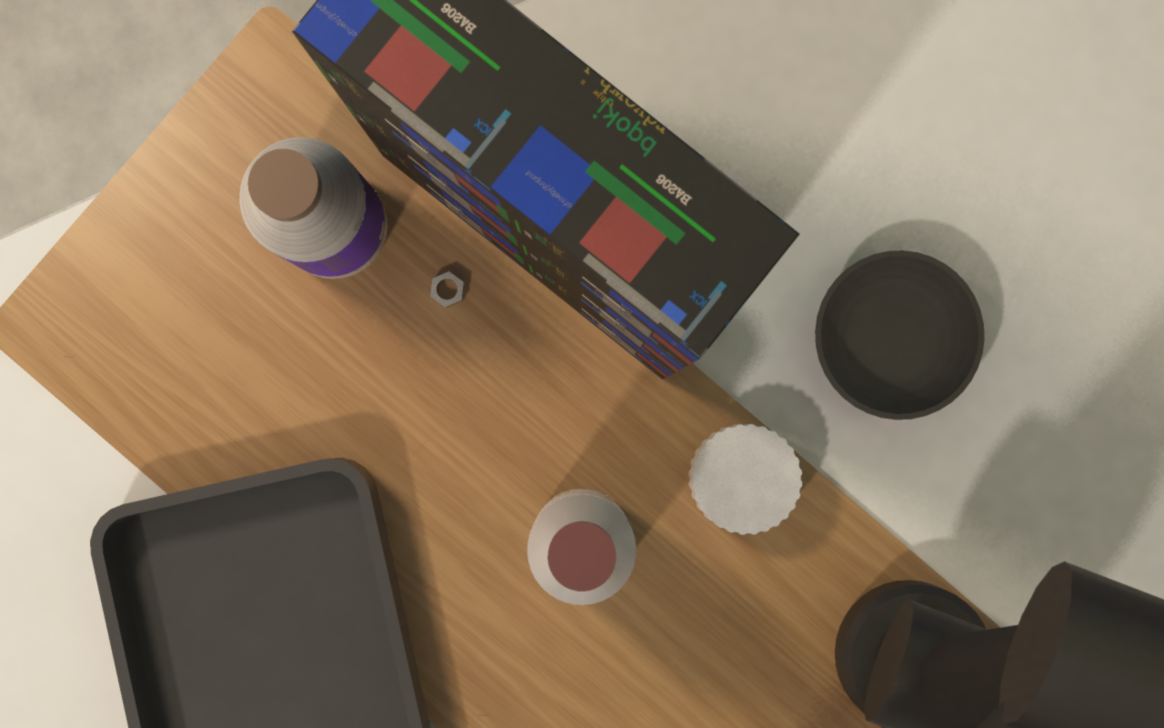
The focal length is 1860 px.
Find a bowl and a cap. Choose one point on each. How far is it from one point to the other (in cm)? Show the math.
Bowl: at (899, 335), depth ≈ 96.0 cm
Cap: at (745, 479), depth ≈ 93.0 cm
Gap in the image plane ≈ 10.9 cm
Depth gap = 96.0 - 93.0 = 3.0 cm
Distance = √(gap in the image plane² + depth gap²) = √(10.9² + 3.0²) = 11.3 cm
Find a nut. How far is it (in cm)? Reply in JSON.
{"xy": [442, 278], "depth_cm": 95.3}
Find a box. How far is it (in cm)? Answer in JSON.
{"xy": [552, 166], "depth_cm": 65.5}
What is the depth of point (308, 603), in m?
0.953
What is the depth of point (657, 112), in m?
0.968
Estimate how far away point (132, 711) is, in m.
0.919
